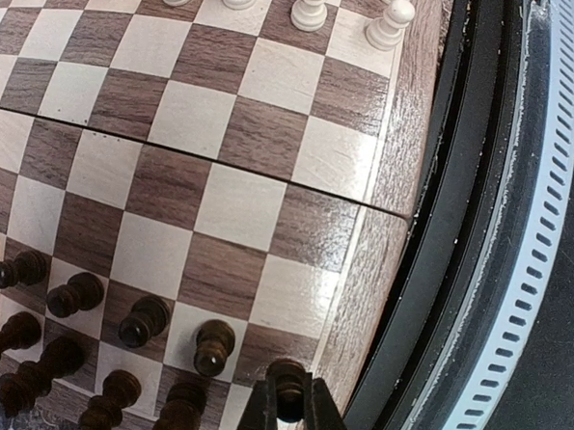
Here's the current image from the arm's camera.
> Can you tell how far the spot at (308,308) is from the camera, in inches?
About 5.1 in.
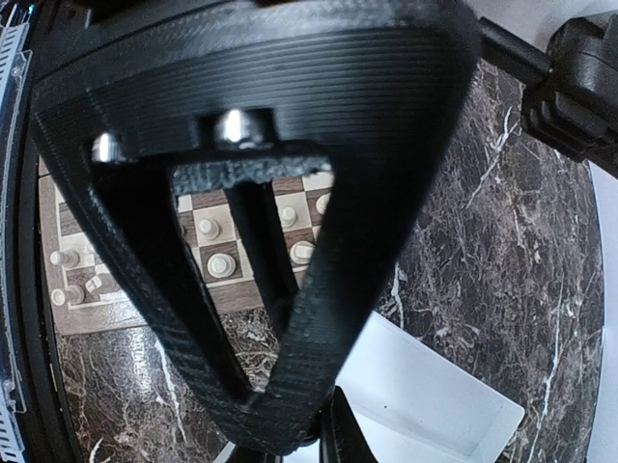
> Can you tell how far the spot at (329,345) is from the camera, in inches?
About 2.0 in.
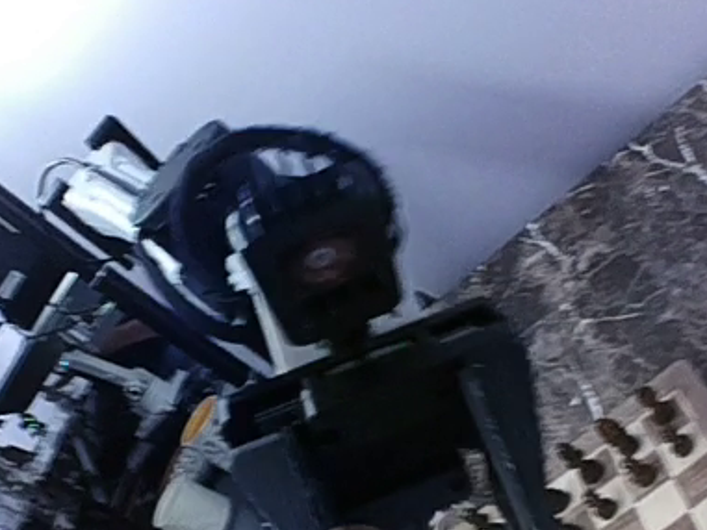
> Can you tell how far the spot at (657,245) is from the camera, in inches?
About 21.7 in.
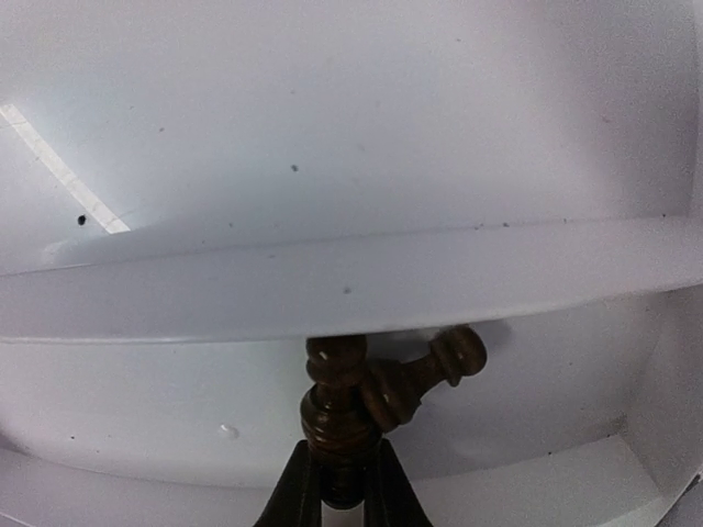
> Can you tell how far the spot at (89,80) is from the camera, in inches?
About 2.3 in.
